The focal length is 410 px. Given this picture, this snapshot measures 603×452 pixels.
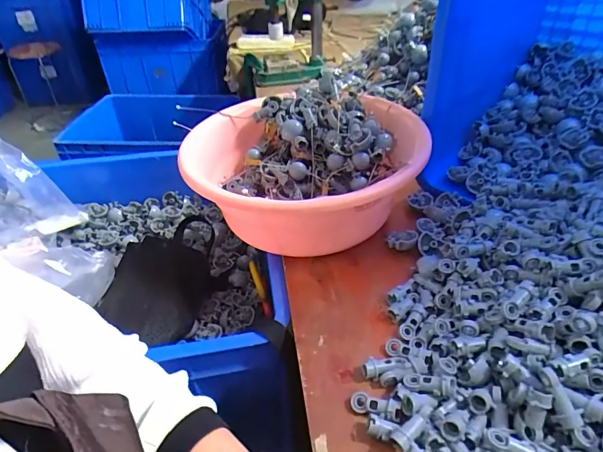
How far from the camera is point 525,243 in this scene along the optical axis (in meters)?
0.458

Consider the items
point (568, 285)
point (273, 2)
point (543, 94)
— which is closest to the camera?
point (568, 285)

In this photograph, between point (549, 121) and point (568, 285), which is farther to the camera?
point (549, 121)

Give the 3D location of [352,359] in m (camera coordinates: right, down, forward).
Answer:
(0.051, 0.134, 0.413)

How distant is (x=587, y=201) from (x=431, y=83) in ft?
0.800

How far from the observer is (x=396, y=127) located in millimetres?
662

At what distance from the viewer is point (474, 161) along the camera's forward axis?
2.224ft

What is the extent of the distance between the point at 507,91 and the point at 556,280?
55.9 centimetres

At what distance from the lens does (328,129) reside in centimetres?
62.9

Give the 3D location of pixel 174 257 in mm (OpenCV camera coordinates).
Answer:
(-206, 51, 665)

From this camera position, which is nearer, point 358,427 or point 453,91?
point 358,427

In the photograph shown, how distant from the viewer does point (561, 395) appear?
1.061 feet

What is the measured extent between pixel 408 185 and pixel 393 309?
24.0 centimetres

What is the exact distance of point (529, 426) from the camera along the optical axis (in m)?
0.327

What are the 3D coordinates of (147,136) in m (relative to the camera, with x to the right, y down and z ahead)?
(-0.728, -0.423, 1.929)

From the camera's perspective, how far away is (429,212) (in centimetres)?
59.6

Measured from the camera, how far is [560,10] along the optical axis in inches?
33.24

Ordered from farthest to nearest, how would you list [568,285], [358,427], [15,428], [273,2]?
[273,2]
[568,285]
[358,427]
[15,428]

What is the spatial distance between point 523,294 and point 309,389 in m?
0.223

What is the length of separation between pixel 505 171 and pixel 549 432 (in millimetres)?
428

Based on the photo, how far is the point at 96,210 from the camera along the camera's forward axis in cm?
88.4

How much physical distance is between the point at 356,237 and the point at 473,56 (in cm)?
38.4

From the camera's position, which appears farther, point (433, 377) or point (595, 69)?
point (595, 69)
